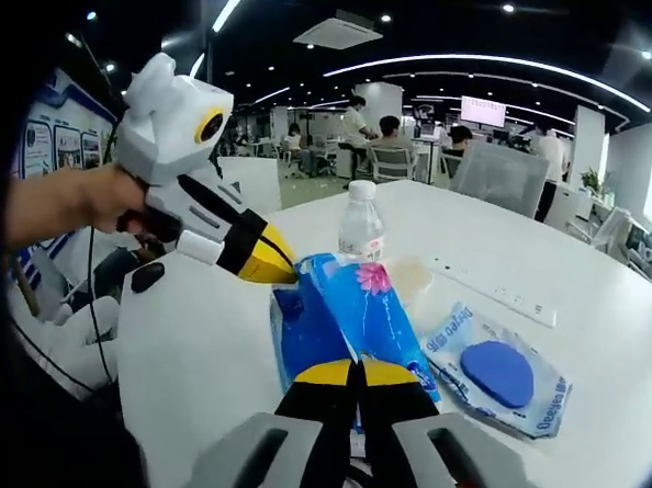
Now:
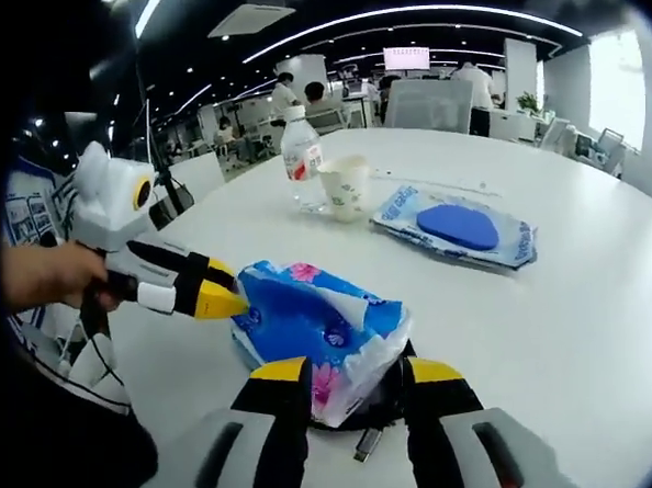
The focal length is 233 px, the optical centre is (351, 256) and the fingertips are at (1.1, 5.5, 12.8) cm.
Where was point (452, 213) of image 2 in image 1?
[499, 354]
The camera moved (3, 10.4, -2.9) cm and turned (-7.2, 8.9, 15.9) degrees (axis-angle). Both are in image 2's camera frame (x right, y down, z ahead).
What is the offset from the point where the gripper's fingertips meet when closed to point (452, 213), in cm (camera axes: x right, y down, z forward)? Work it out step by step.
Match in image 1: (499, 354)
Lens distortion: too large to triangulate
Depth by eye ≈ 29.8 cm
Right of the camera ≈ 14.1 cm
Down from the camera ≈ -6.0 cm
From the fingertips = (right, down, depth) − fingertips = (14.1, -6.0, 29.8) − (1.1, 5.5, 12.8) = (13.0, -11.5, 17.0) cm
If I closed now, would that point be between the fingertips? no
